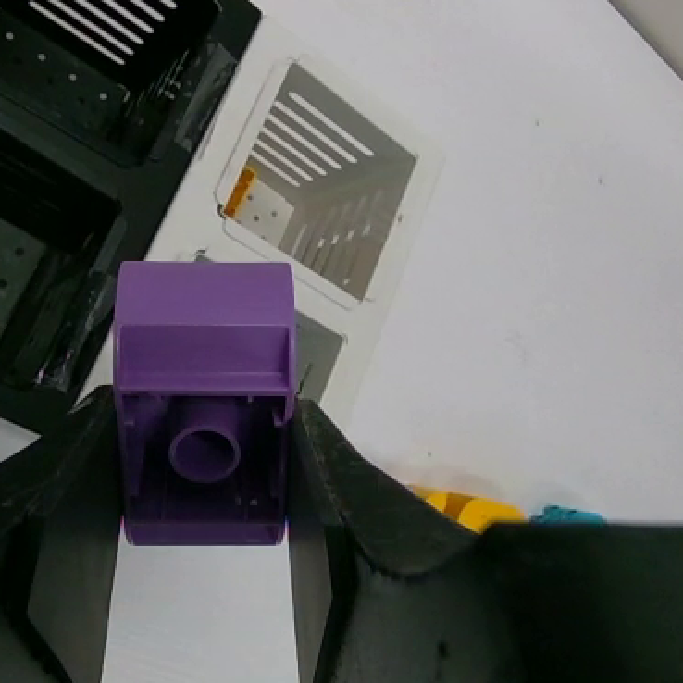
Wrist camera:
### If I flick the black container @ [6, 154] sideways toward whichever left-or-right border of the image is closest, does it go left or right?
left

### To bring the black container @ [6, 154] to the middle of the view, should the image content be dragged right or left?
right

